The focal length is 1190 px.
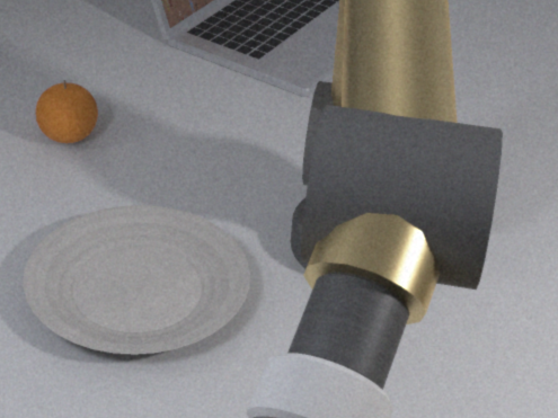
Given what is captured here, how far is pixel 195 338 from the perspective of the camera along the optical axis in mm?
1063

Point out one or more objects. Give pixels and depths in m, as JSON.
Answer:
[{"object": "plate", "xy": [136, 279], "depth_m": 1.146}, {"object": "laptop", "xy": [245, 3], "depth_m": 1.586}]

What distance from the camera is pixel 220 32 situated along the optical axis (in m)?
1.521

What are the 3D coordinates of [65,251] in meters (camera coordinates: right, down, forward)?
(-0.209, 0.042, 1.160)

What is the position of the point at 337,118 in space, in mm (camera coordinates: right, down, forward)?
(35, -54, 722)

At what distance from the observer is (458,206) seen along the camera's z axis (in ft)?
2.273

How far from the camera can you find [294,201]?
126.7 cm

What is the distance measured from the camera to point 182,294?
3.718 ft

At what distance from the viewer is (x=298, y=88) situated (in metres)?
1.427

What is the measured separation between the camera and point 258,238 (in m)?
1.214

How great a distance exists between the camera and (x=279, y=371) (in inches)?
26.31
